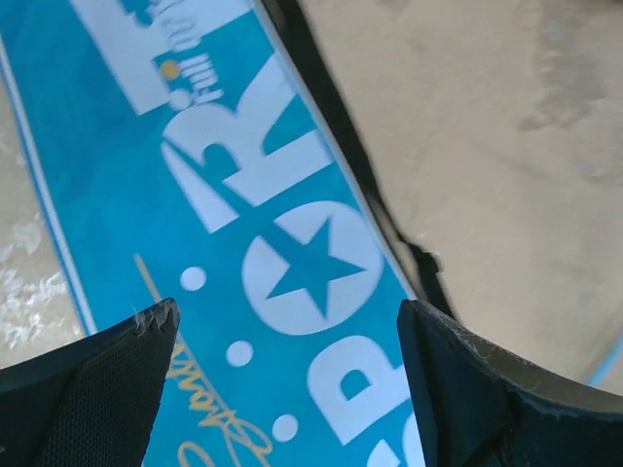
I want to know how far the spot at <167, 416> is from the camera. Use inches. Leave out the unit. 11.3
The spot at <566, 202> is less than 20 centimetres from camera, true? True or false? False.
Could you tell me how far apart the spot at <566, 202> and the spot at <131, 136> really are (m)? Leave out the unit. 0.388
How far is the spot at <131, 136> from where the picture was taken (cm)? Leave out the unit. 27.1
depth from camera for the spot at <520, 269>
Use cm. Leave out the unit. 39.1
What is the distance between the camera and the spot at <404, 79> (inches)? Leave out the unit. 13.3
